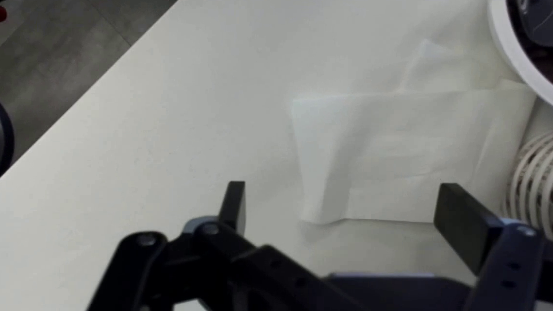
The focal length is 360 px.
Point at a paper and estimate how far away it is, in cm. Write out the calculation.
Position in the image: (387, 144)
Edge pixels: (295, 134), (523, 132)
Apparent size = √((523 - 295)² + (134 - 132)²) = 228 px
Actual size ≈ 14.6 cm
Distance from the camera = focal length · actual size / apparent size = 360 · 14.6 / 228 = 23.1 cm
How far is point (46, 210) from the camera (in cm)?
24.9
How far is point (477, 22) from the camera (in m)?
0.227
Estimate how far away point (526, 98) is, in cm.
22.8
